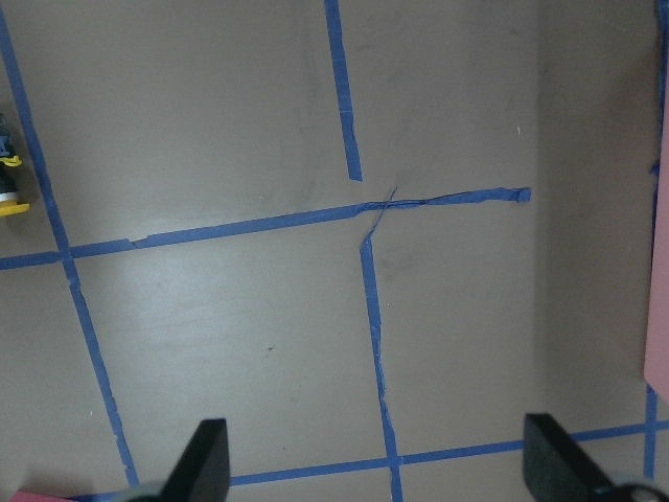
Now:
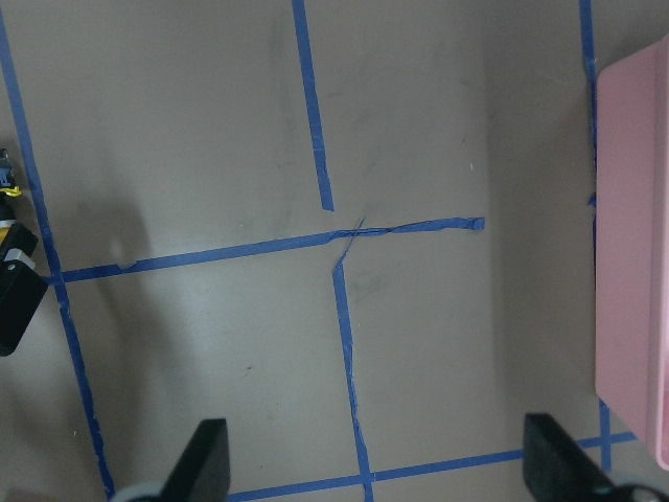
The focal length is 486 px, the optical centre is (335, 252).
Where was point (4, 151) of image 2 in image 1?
[1, 116]
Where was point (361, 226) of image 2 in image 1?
[392, 198]
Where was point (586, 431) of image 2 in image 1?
[631, 417]
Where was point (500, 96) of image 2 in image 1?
[555, 48]
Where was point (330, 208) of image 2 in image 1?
[358, 178]
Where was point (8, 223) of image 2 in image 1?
[9, 196]
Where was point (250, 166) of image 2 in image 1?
[269, 131]
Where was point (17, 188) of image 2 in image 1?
[16, 158]
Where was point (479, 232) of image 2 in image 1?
[524, 205]
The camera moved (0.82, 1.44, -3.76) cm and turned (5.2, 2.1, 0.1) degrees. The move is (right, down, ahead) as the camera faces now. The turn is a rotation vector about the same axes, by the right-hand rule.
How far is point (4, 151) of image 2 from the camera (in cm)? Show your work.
Match in image 1: (1, 116)
Lens distortion: small
With the camera's turn undone = (1, 116) rotated by (-5.2, -2.1, -0.1) degrees = (-19, 160)
Parallax in x = -19 - 4 = -23 px
Pixels from centre = -19 - 335 = -354 px
Depth = (focal length · move right - pixels from centre · move ahead) / parallax = (486 · 0.82 - (-354) · (-3.76)) / (-23) = (398.52 - 1331.04) / (-23) = -932.52 / (-23) = 40.5 cm
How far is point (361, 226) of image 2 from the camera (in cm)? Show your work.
Match in image 1: (392, 198)
Lens distortion: small
With the camera's turn undone = (392, 198) rotated by (-5.2, -2.1, -0.1) degrees = (374, 242)
Parallax in y = 242 - 226 = 16 px
Pixels from centre = 242 - 252 = -10 px
Depth = (focal length · move down - pixels from centre · move ahead) / parallax = (486 · 1.44 - (-10) · (-3.76)) / 16 = (699.84 - 37.6) / 16 = 662.24 / 16 = 41.4 cm
